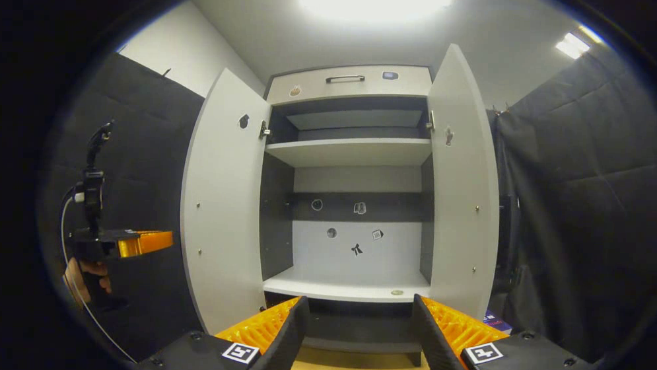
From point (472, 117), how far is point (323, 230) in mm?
659

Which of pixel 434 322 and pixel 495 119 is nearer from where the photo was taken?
pixel 434 322

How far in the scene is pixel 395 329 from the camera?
0.463 m

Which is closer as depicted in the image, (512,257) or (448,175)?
(448,175)

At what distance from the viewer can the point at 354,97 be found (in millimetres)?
544

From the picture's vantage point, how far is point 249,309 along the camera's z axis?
41.4 cm

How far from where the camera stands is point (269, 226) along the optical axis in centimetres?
61.0

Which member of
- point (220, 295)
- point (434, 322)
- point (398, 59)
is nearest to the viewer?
point (434, 322)

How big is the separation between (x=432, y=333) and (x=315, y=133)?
815mm

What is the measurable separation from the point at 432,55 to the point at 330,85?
137.1cm

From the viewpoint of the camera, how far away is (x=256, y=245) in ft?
1.691

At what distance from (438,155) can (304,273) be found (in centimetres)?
59.3

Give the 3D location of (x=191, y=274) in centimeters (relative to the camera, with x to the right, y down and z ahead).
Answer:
(-24.8, 16.1, 28.2)

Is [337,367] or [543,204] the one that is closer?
[337,367]

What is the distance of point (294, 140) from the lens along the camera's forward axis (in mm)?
783

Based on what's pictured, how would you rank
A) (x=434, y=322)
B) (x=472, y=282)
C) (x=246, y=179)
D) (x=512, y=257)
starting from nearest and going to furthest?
(x=434, y=322)
(x=472, y=282)
(x=246, y=179)
(x=512, y=257)

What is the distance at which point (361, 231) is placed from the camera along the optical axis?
750 mm

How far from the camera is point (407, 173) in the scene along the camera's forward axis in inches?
29.23

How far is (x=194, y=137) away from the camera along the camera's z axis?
1.055 feet

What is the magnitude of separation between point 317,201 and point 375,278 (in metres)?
0.380

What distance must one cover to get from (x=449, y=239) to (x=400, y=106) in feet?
1.484

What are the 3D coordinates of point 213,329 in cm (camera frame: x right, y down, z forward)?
(-24.8, 30.2, 27.8)

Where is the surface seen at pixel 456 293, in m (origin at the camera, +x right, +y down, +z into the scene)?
(0.216, 0.209, 0.269)
